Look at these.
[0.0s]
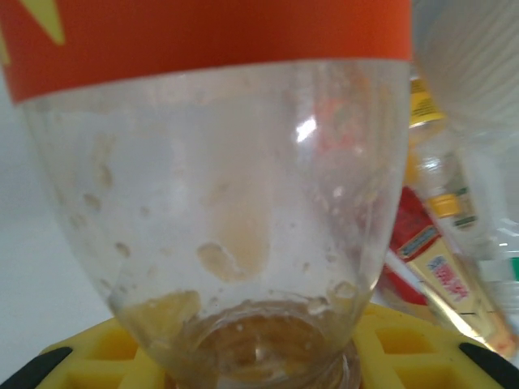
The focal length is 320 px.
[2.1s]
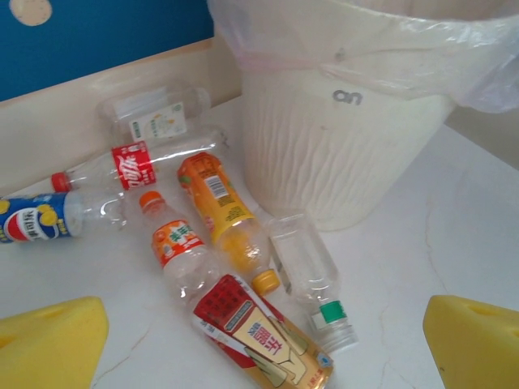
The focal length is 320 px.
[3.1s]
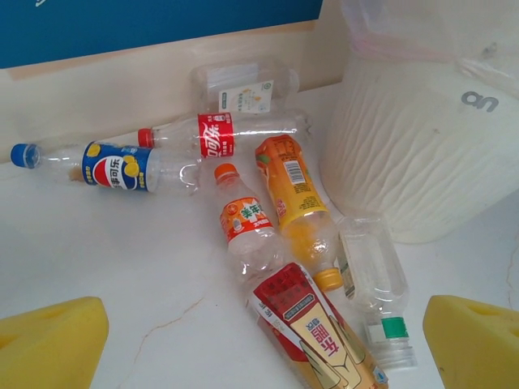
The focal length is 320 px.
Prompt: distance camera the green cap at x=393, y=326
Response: 0.313 m

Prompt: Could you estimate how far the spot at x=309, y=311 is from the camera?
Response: 0.295 m

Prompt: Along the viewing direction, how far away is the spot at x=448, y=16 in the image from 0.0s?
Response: 0.306 m

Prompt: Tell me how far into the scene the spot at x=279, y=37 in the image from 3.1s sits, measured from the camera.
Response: 0.476 m

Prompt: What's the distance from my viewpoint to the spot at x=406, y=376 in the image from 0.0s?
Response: 0.057 m

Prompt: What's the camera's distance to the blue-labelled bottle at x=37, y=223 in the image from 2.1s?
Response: 0.362 m

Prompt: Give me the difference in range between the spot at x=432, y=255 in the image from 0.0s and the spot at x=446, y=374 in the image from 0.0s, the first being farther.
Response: 0.175 m

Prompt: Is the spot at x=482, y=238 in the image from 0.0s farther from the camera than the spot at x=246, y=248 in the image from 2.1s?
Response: no

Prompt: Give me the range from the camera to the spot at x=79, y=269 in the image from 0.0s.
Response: 0.273 m

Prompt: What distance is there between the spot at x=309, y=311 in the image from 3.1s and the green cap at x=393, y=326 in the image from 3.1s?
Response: 0.091 m

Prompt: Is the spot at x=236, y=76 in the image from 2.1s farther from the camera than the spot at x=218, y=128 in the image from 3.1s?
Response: yes

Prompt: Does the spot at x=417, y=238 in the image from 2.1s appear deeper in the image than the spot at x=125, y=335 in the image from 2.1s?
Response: yes

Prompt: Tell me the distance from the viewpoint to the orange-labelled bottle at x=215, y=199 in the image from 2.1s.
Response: 0.395 m

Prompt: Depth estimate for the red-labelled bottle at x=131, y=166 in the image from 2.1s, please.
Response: 0.420 m

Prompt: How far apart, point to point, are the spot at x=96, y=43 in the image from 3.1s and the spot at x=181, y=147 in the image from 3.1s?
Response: 0.155 m

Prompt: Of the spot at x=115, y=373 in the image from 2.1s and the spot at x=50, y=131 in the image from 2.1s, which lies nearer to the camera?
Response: the spot at x=115, y=373 in the image from 2.1s

